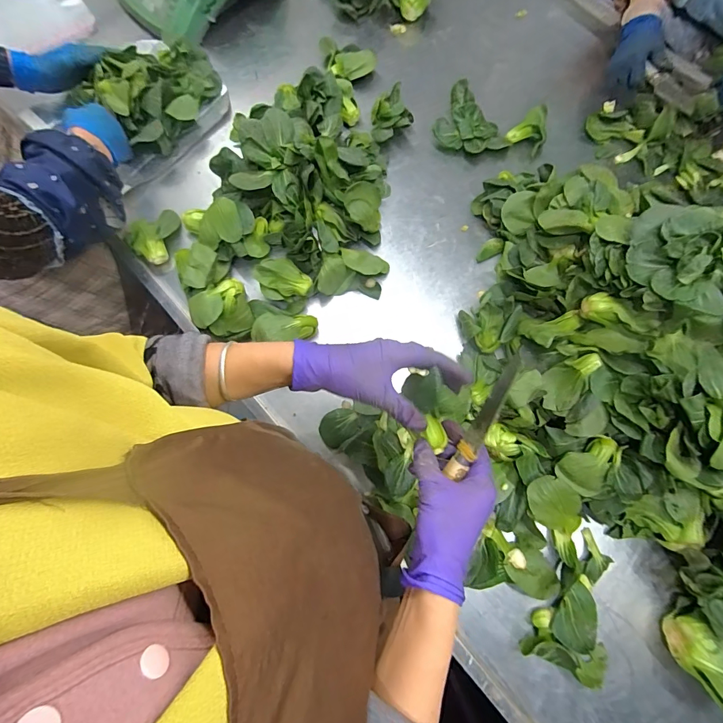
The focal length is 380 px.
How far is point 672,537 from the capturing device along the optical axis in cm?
50.0

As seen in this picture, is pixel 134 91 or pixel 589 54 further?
pixel 589 54

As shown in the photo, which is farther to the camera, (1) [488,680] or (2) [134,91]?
(2) [134,91]

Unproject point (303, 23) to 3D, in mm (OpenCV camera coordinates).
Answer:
(-128, -741, 829)

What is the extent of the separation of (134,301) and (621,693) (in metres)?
0.998

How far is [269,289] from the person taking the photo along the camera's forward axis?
0.577m

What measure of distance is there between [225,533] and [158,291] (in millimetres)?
528

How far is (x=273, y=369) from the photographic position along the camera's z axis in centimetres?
36.7

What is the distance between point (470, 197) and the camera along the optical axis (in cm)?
69.4

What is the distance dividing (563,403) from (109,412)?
1.673 ft

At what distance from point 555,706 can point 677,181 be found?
86.1 cm

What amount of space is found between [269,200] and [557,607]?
736 mm

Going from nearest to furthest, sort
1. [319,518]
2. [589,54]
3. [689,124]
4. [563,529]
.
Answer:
[319,518] → [563,529] → [689,124] → [589,54]

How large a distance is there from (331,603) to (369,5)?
1.058m

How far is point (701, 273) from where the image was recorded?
43.8cm

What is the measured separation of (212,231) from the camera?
61.7cm

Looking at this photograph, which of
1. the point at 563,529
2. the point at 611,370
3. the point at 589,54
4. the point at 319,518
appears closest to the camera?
the point at 319,518

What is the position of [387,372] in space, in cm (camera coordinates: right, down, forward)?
(2.5, 1.1, 36.3)

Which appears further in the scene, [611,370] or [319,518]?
[611,370]

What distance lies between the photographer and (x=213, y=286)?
0.590m

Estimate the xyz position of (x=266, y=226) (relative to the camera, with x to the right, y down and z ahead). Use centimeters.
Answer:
(-16.0, -22.8, 63.7)

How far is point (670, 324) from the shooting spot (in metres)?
0.469

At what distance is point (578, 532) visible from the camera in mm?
539
